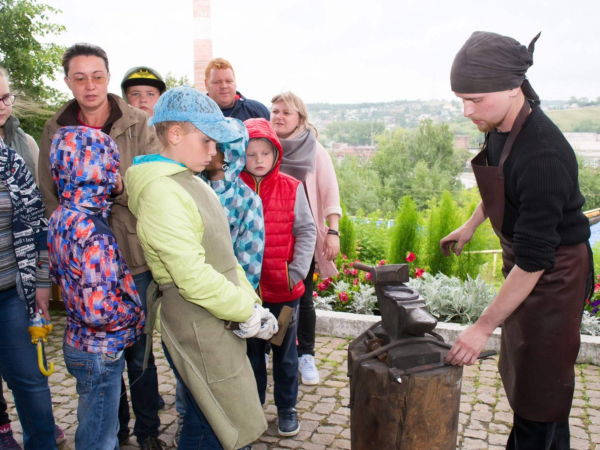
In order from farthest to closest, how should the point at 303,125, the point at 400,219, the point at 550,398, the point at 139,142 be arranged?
the point at 400,219, the point at 303,125, the point at 139,142, the point at 550,398

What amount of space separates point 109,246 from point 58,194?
69cm

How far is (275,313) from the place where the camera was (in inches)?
121

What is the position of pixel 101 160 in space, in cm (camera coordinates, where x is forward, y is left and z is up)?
(221, 89, 29)

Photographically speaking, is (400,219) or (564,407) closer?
(564,407)

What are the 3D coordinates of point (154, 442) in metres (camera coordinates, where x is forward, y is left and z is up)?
(2.91, 0.86, -1.29)

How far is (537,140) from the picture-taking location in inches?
76.4

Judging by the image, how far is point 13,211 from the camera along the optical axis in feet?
7.93

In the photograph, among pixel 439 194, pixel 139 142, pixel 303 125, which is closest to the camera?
pixel 139 142

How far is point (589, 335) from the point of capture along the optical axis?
429 centimetres

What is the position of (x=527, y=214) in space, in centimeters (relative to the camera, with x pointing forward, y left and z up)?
(189, -90, 4)

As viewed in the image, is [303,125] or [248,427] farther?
[303,125]

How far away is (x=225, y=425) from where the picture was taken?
6.88 feet

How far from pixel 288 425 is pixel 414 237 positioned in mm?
3363

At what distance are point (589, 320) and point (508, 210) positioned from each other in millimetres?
2995

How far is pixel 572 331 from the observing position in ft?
6.66

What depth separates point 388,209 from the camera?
3661 centimetres

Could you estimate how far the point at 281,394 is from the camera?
10.2 feet

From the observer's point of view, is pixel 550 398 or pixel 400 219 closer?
pixel 550 398

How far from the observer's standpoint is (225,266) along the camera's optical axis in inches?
83.8

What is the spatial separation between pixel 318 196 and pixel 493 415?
202 cm

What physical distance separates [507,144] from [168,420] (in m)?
2.73

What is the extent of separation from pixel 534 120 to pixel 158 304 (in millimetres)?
1799
